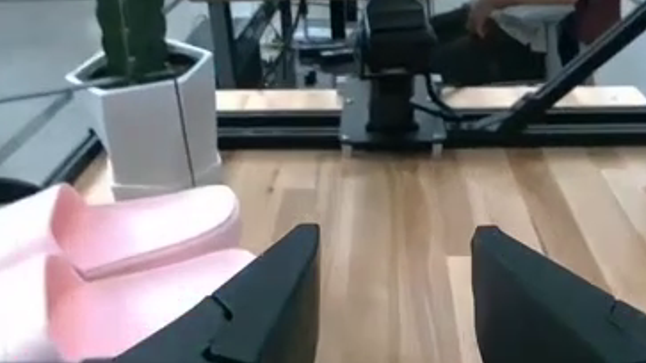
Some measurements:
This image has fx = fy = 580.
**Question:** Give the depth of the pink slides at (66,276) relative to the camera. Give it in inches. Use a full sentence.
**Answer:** From the lens, the pink slides at (66,276) is about 15.5 in away.

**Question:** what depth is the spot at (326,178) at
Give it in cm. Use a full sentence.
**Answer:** Looking through the camera, the spot at (326,178) is about 66.1 cm away.

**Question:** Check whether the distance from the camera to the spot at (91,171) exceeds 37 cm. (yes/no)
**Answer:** yes

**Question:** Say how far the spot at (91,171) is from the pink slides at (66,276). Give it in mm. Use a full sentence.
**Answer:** A string stretched from the spot at (91,171) to the pink slides at (66,276) would measure 331 mm.

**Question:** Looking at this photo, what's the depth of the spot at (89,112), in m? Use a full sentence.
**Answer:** The spot at (89,112) has a depth from the camera of 0.590 m.

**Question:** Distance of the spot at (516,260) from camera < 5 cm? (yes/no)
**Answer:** no

